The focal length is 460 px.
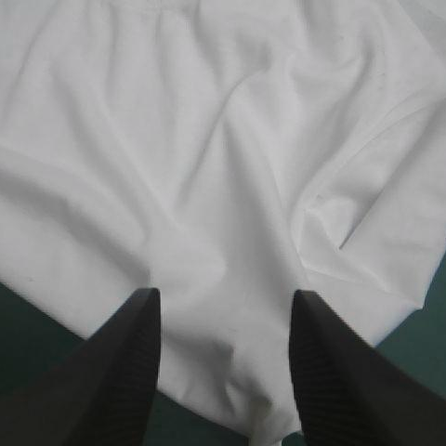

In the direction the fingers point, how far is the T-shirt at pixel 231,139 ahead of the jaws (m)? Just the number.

0.181

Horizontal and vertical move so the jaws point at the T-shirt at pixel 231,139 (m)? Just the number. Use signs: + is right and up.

[+0.005, +0.008]

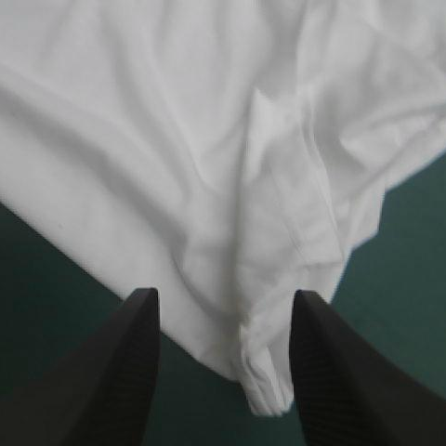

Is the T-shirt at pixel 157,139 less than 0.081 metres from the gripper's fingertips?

No.

